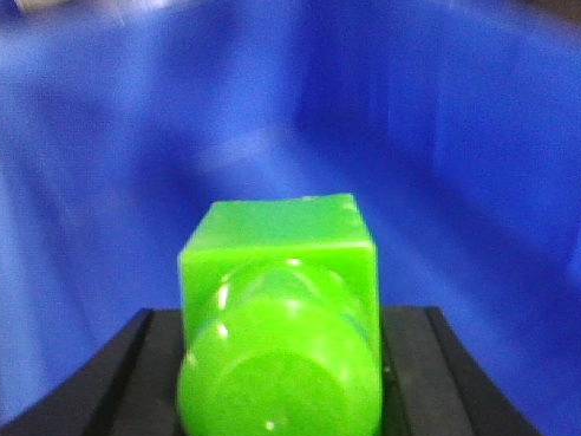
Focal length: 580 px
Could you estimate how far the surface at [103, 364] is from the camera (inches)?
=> 3.6 inches
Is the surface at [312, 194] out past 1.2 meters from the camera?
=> no
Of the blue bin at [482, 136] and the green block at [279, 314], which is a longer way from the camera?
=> the blue bin
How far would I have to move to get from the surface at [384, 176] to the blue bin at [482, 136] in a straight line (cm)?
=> 9.6 centimeters
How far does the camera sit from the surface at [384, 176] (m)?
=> 0.489 meters
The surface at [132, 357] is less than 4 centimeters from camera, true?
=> no
